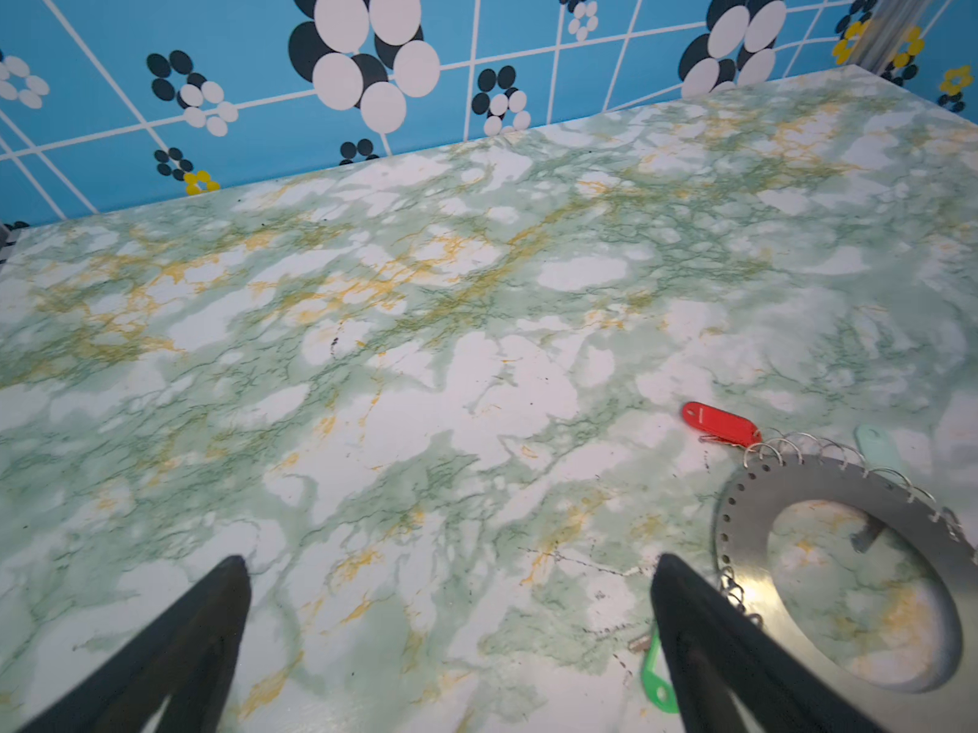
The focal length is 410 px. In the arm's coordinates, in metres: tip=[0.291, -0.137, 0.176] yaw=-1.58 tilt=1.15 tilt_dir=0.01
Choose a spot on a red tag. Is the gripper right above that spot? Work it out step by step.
Red tag: at (725, 426)
Where the gripper would land: (454, 645)
Offset right in the picture ~ 0.188 m
Offset up in the picture ~ 0.114 m
Picture right, in the arm's axes = (cos(yaw), sin(yaw)) = (cos(-1.58), sin(-1.58)) = (-0.009, -1.000)
Picture up, in the arm's axes = (-sin(yaw), cos(yaw)) = (1.000, -0.009)
Move = offset right * picture right + offset up * picture up = 0.188 * (-0.009, -1.000) + 0.114 * (1.000, -0.009) = (0.112, -0.189) m
New position = tip + move = (0.291, -0.137) + (0.112, -0.189) = (0.403, -0.326) m
Distance to move = sqrt(0.112**2 + (-0.189)**2) = 0.220 m
Lined up (within 0.02 m)? 0.220 >= 0.02, so no
